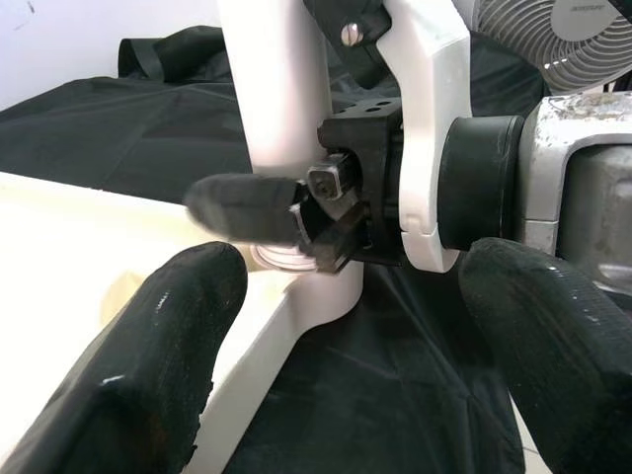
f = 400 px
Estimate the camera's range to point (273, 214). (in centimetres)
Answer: 13.3
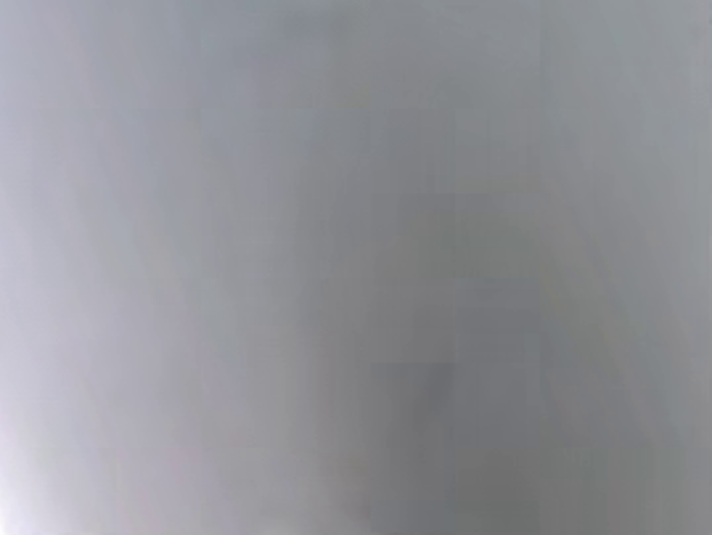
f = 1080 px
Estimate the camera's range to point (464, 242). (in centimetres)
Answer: 5.9
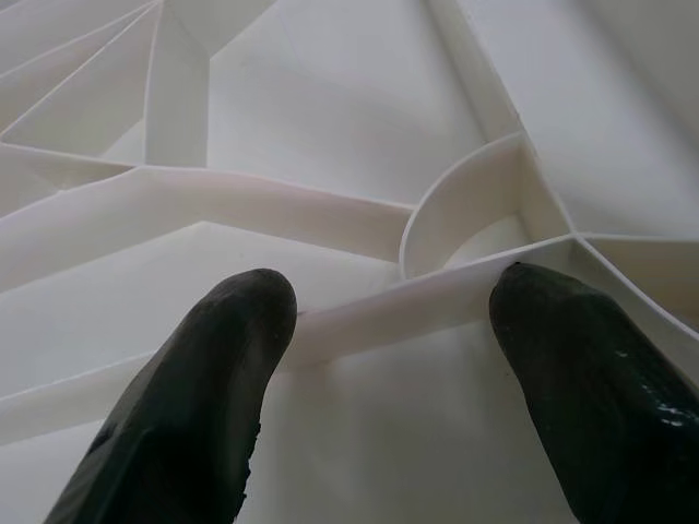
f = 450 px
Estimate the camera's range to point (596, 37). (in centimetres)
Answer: 13.5
